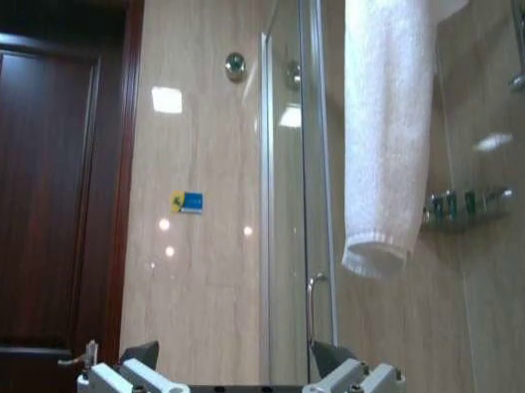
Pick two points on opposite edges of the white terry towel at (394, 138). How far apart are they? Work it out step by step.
Physical size ≈ 13.1 cm
Endpoints: (346, 138), (429, 139)
Size in the image = √((429 − 346)² + (139 − 138)²) = 83 px
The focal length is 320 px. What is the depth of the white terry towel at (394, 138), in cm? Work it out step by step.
Distance = focal length × physical size ÷ size in the image = 320 × 13.1 ÷ 83 = 50.5 cm
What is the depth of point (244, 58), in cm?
137.3
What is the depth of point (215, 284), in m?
1.190
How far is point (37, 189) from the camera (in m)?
1.244
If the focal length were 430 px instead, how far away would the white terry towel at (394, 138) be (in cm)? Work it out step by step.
Distance = focal length × physical size ÷ size in the image = 430 × 13.1 ÷ 83 = 67.9 cm
